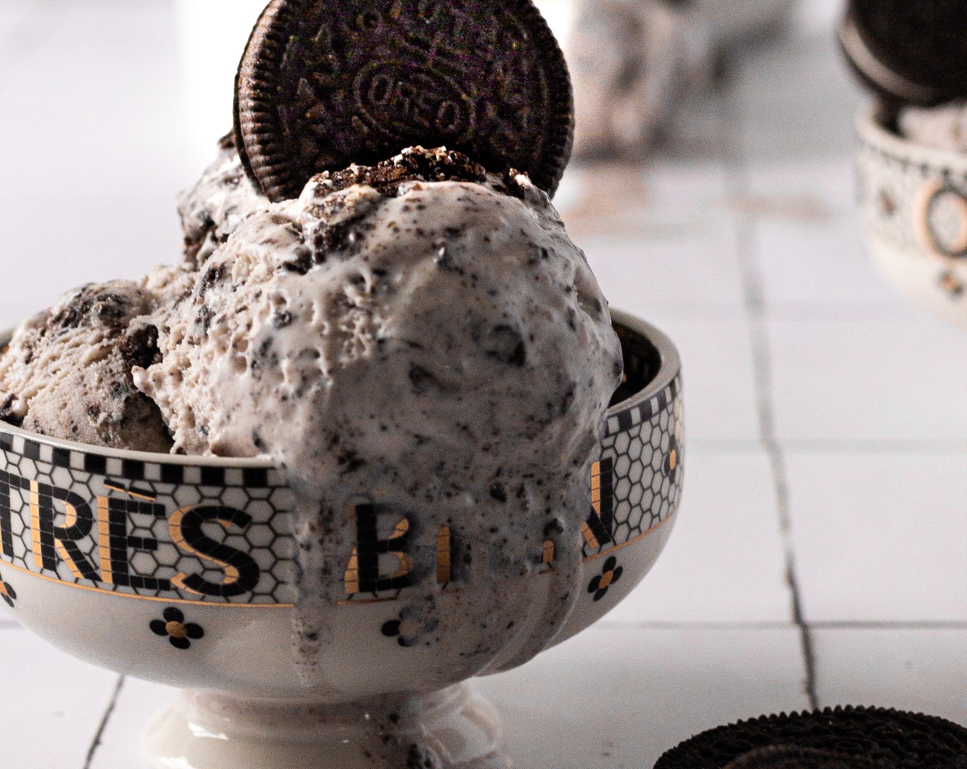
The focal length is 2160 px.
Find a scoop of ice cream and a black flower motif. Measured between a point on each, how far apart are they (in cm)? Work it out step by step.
Scoop of ice cream: at (406, 369), depth: about 27.9 cm
Black flower motif: at (410, 627), depth: about 29.0 cm
Difference across the image: about 3.5 cm
Depth difference = 29.0 - 27.9 = 1.1 cm
Total distance = sqrt(difference across the image^2 + depth difference^2) = sqrt(3.5^2 + 1.1^2) = 3.7 cm
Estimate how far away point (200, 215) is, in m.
0.333
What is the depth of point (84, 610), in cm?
29.8
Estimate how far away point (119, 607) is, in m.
0.295
